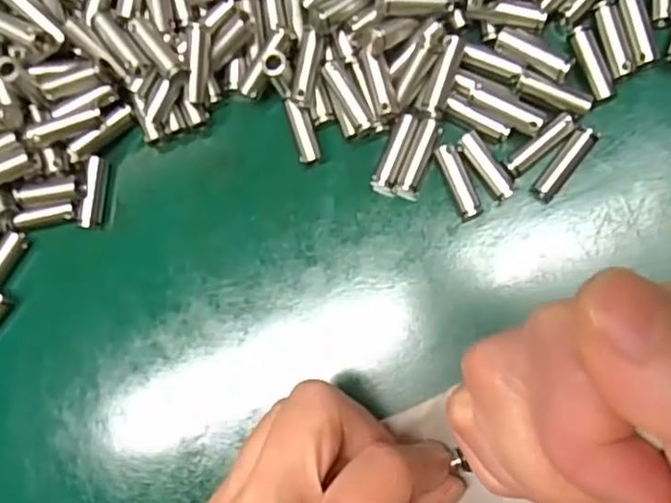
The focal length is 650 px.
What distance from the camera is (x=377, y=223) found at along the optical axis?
0.218 m

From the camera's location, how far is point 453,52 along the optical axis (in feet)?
0.674

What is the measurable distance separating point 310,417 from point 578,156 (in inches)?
4.62

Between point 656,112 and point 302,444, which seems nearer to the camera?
point 302,444

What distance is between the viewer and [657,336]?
0.091 meters

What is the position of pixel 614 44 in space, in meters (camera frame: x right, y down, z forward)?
(0.088, -0.065, 0.205)

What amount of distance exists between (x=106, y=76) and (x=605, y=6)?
0.163 metres

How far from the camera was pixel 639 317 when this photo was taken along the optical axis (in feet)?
0.306

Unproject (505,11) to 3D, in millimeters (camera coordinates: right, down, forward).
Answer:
(53, -74, 204)

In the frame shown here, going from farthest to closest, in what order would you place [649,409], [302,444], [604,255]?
[604,255]
[302,444]
[649,409]

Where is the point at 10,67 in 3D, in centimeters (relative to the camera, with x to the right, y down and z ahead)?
(-10.3, -5.8, 21.2)

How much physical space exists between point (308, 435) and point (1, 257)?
138 mm

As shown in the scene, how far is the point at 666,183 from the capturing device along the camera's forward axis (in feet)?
0.675

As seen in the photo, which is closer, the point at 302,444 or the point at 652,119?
the point at 302,444

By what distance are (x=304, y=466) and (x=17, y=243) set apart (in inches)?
5.44

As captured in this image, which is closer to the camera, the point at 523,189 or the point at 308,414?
the point at 308,414

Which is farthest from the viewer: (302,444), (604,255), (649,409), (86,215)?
(86,215)

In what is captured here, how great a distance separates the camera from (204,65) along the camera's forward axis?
8.60 inches

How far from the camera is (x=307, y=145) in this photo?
21.8cm

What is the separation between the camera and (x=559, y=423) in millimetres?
106

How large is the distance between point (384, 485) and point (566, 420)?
6.6 centimetres

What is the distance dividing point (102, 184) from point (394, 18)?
4.55 inches

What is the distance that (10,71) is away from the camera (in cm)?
21.2
